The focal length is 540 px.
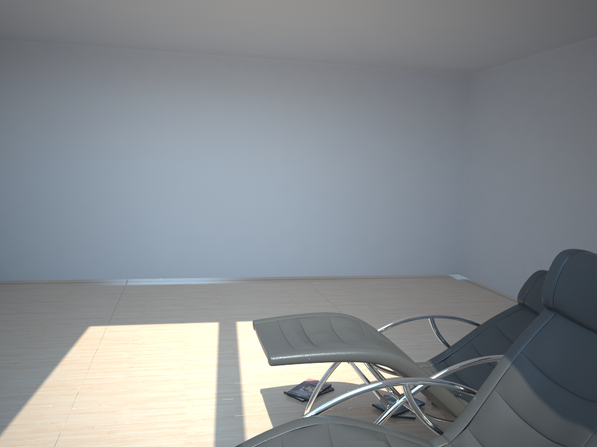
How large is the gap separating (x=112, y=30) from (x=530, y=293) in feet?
15.9

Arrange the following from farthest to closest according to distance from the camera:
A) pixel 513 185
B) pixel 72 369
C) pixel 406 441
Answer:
pixel 513 185
pixel 72 369
pixel 406 441

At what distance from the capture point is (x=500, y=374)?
2.34m

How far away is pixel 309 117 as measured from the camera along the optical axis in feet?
23.9

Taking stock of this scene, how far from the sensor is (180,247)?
710cm

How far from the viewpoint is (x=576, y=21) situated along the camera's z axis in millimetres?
4864

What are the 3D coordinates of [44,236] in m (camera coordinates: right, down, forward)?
(-3.16, 0.17, 6.73)

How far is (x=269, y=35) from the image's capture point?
18.8 feet

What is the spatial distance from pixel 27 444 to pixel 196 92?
193 inches

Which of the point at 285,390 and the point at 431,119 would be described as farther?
the point at 431,119

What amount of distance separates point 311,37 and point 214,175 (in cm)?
225

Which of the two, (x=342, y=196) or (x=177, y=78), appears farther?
(x=342, y=196)

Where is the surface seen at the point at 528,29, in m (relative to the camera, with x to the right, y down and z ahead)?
(2.20, -1.86, 5.19)

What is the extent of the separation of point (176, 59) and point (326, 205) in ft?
8.95

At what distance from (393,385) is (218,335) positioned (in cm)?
287

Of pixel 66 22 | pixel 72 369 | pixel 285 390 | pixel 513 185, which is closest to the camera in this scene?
pixel 285 390

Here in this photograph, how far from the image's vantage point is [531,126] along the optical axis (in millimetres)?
6351

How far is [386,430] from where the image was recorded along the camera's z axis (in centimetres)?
228

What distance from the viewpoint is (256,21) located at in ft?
17.1

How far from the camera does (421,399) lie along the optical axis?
12.3 feet

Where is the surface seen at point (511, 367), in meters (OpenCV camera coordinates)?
(0.92, 0.62, 2.33)

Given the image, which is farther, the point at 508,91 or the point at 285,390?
the point at 508,91

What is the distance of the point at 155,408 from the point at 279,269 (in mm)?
4048
